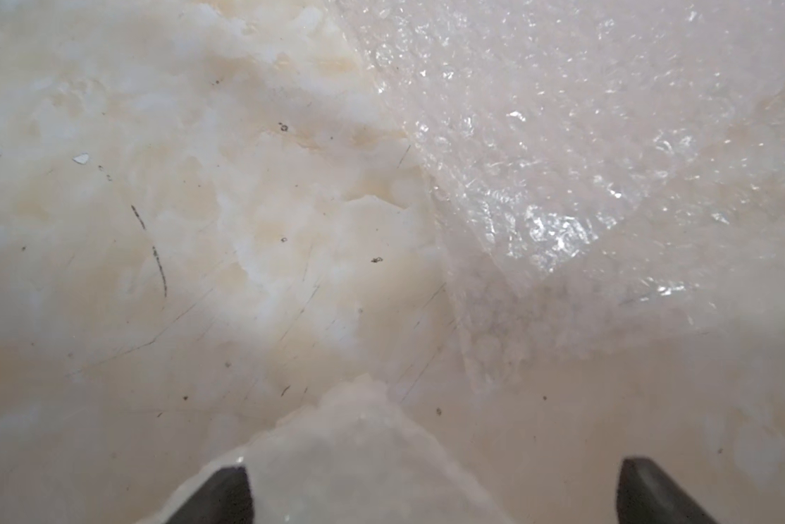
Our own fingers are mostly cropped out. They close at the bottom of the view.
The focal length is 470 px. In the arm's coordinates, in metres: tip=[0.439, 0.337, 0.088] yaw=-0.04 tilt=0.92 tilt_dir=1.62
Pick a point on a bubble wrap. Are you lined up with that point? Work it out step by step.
Bubble wrap: pixel (356, 507)
Spot straight below the gripper: (454, 497)
Offset right in the image: about -0.033 m
Offset up in the image: about -0.003 m
Image right, in the arm's axes = (cos(yaw), sin(yaw)) = (cos(-0.04), sin(-0.04)) = (0.999, -0.040)
Image up, in the arm's axes = (-sin(yaw), cos(yaw)) = (0.040, 0.999)
Move = offset right * image right + offset up * image up = -0.033 * (0.999, -0.040) + (-0.003) * (0.040, 0.999) = (-0.033, -0.002) m
Goal = tip + move = (0.439, 0.337) + (-0.033, -0.002) = (0.406, 0.335) m
Distance to move = sqrt((-0.033)^2 + (-0.002)^2) = 0.033 m
Lined up (within 0.02 m)? 0.033 >= 0.02, so no
